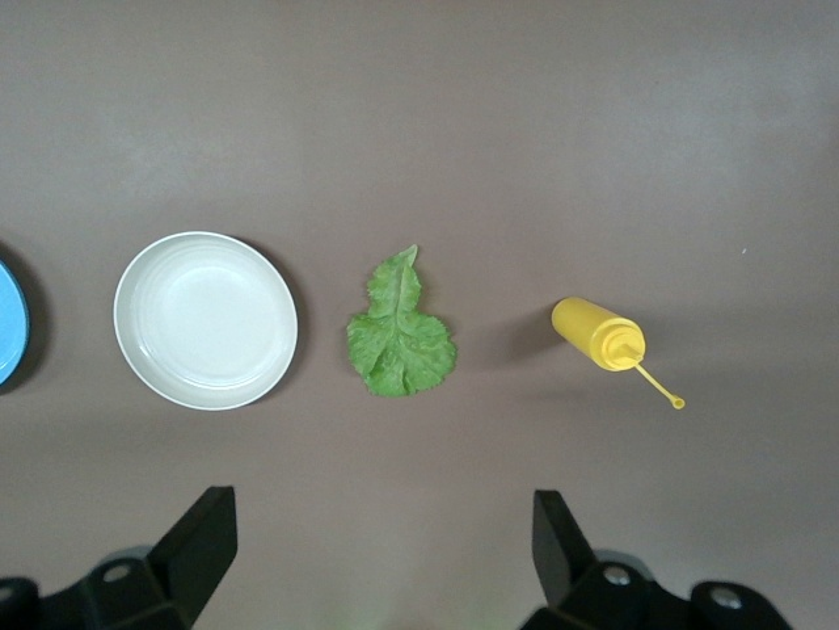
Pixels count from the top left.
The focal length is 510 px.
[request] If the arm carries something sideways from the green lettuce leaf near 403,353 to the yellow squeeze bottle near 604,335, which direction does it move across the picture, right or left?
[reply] Right.
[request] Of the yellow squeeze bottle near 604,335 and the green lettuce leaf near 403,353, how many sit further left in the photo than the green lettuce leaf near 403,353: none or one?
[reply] None.
